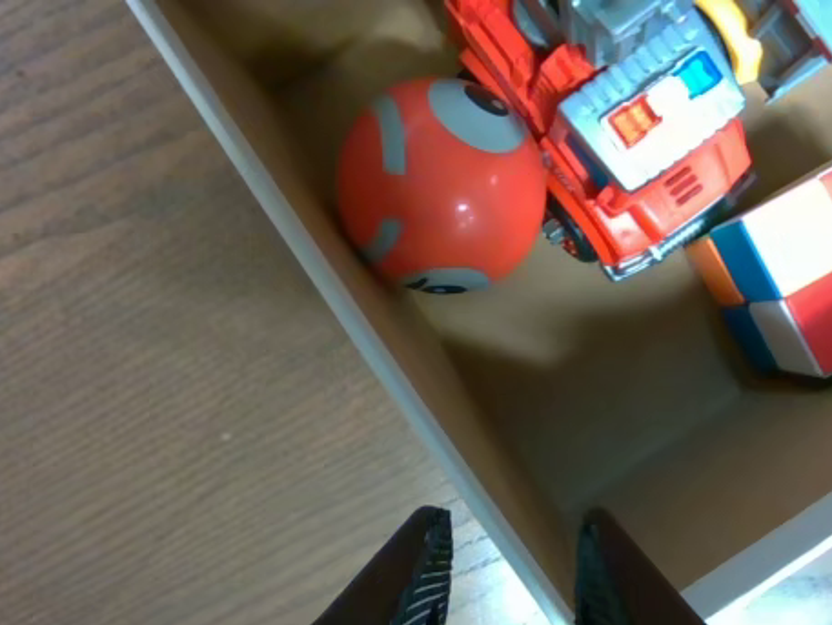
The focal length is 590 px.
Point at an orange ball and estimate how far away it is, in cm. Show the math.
Position in the image: (439, 166)
Opposite edges: (441, 79), (441, 292)
Size in pixels = 292 - 79 = 213 px
Actual size ≈ 5.3 cm
Distance from the camera = focal length · actual size / size in pixels = 590 · 5.3 / 213 = 14.7 cm
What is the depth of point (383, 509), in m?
0.21
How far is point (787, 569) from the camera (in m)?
0.12
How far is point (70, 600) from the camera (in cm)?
21.4
